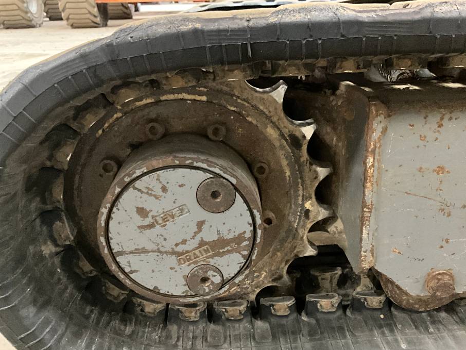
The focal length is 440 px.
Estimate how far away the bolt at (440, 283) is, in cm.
43.4
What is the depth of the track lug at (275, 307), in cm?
47.3
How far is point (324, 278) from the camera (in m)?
0.524
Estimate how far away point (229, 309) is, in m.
0.461
